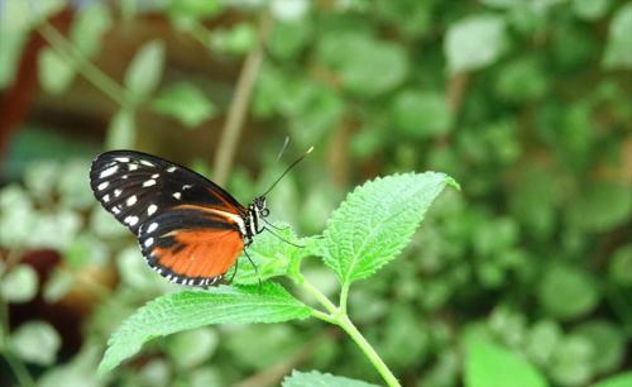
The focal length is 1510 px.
camera depth of the butterfly at pixel (178, 214) ... 34.5 centimetres
camera depth of pixel (259, 271) ... 28.6 centimetres
camera depth of pixel (293, 245) ... 28.2 centimetres
camera depth of pixel (264, 258) ... 28.8 centimetres
camera depth of pixel (464, 46) ... 51.0 centimetres
pixel (293, 245)–the butterfly at pixel (178, 214) distance ... 6.9 centimetres
